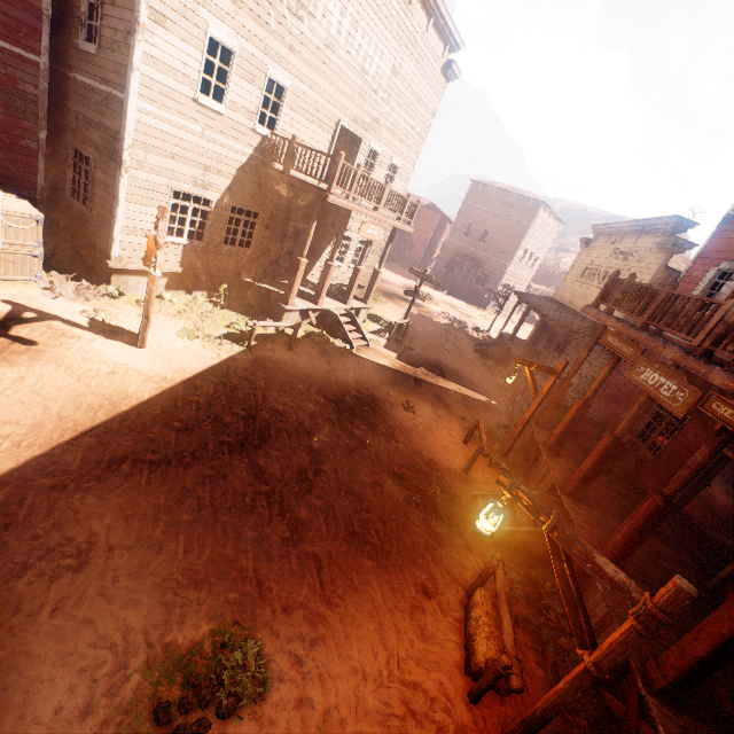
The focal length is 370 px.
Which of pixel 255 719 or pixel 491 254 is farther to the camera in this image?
pixel 491 254

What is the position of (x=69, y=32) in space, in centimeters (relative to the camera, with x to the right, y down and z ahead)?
(-768, -863, 947)

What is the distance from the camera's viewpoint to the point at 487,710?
4.74m

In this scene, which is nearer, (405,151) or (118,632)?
(118,632)

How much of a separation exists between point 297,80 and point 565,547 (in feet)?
46.8

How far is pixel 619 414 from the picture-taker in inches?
491

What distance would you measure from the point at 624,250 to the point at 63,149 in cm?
2195

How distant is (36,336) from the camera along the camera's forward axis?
307 inches

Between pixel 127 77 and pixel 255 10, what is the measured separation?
3964mm

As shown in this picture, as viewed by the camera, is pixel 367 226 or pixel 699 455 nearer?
pixel 699 455

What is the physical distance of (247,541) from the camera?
5.53 metres

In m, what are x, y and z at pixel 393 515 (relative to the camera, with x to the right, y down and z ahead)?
(0.53, 2.91, 7.19)

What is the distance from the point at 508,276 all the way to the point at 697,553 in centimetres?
3333

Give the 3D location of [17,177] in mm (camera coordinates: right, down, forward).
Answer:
(-9449, -5136, 9930)

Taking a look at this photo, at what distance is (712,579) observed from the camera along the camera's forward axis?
23.9 feet

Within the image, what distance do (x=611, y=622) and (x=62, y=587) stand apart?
24.7 ft

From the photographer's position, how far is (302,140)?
13.0 meters

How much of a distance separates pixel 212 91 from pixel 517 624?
14068 millimetres

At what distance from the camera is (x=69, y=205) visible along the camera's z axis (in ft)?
35.4

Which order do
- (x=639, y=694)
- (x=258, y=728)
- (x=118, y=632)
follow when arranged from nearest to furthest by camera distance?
(x=258, y=728) → (x=118, y=632) → (x=639, y=694)

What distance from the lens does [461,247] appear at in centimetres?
3975

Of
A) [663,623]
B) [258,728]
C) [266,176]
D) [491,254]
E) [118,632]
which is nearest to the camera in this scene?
[663,623]

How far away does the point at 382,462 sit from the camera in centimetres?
856
